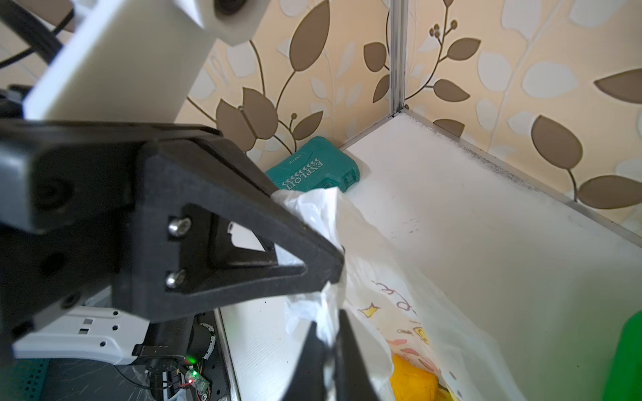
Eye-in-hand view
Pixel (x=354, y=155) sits 672mm from the camera.
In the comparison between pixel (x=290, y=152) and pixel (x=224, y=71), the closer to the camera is pixel (x=224, y=71).
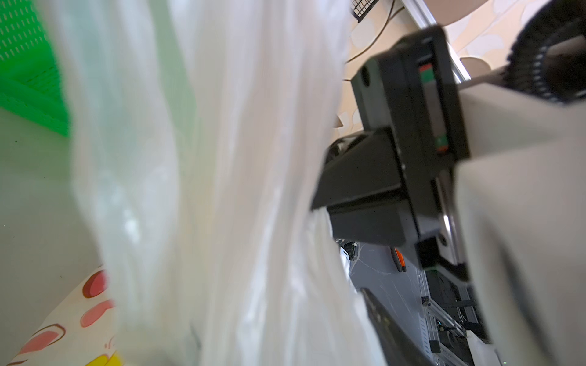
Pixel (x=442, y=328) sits 703mm from the camera.
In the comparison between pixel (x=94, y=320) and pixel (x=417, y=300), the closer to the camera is pixel (x=94, y=320).
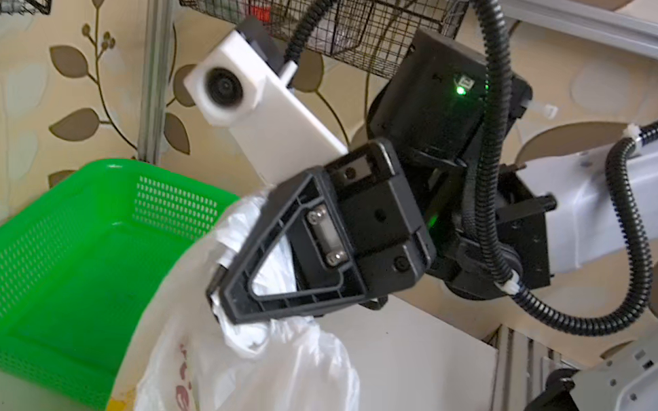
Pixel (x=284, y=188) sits 228mm from the camera.
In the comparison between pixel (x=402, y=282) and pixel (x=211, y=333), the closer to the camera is pixel (x=211, y=333).
